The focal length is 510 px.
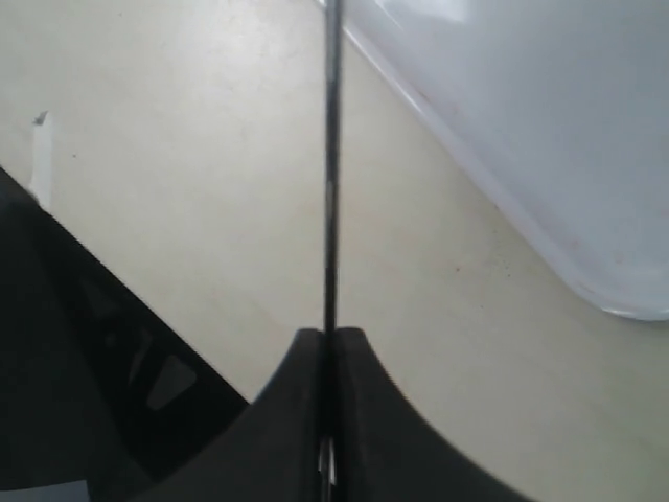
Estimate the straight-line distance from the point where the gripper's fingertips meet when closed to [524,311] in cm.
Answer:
11.2

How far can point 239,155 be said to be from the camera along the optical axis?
0.271m

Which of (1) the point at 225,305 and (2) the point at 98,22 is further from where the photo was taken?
(2) the point at 98,22

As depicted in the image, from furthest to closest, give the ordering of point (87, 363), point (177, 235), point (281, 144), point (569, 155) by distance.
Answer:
point (87, 363) > point (177, 235) > point (281, 144) > point (569, 155)

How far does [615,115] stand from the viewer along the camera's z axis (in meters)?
0.191

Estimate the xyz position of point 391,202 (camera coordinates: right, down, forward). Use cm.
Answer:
(2.6, -1.2, 23.1)

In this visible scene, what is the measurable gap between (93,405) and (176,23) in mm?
246

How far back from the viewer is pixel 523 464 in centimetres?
20.0

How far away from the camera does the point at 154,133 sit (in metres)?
0.300

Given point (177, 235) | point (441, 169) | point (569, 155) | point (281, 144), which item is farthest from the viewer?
point (177, 235)

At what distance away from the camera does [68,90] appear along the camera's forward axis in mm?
337

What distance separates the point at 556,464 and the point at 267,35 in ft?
0.766

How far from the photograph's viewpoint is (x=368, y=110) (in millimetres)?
238

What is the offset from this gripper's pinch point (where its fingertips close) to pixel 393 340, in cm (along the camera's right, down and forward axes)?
(2.7, 1.7, 10.7)

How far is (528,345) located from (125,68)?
0.271 meters

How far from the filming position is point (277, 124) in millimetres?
261

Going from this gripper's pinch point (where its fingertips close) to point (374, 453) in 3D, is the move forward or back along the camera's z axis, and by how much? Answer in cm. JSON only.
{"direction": "back", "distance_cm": 5.1}

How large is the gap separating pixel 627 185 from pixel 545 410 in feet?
0.292

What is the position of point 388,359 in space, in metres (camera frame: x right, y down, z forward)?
(0.024, 0.057, 0.228)

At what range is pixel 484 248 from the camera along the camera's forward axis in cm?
21.1

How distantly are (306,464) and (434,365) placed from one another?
0.527 feet

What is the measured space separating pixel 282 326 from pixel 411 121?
0.379 feet

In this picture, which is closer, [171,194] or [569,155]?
[569,155]

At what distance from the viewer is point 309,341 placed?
0.353 feet

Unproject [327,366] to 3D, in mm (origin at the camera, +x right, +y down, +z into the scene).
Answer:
(-1, 27, 100)

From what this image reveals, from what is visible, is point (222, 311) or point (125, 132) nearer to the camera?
point (222, 311)

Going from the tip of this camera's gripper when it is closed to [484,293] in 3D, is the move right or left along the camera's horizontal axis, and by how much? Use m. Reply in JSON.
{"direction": "right", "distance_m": 0.062}
